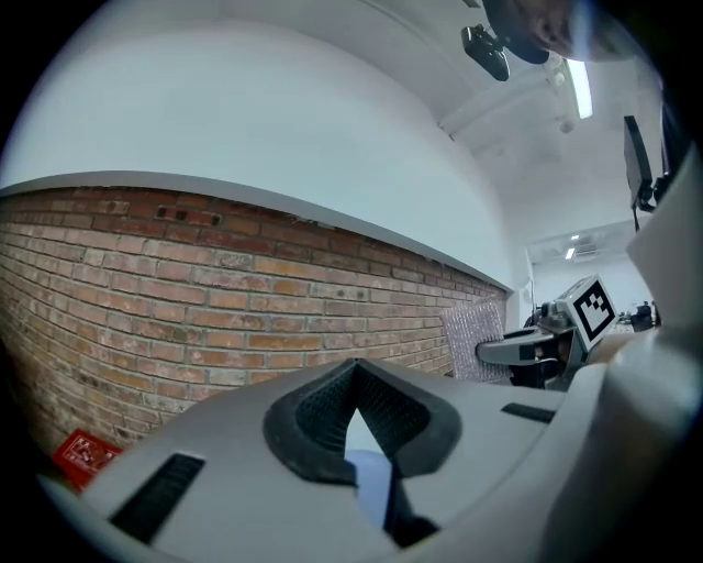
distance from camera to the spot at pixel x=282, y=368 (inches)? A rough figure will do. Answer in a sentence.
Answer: The spot at pixel x=282, y=368 sits 18 inches from the camera.
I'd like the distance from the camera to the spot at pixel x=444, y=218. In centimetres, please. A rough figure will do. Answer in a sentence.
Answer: From the lens, the spot at pixel x=444, y=218 is about 77 centimetres away.
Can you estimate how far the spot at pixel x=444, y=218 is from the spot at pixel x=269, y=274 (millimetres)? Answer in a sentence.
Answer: The distance of the spot at pixel x=269, y=274 from the spot at pixel x=444, y=218 is about 850 millimetres.
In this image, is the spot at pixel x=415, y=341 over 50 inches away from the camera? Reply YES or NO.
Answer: NO.
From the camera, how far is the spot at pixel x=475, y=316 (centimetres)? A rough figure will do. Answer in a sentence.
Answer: Seen from the camera, the spot at pixel x=475, y=316 lies at a depth of 20 centimetres.
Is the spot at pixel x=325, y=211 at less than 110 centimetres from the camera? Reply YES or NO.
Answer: YES.
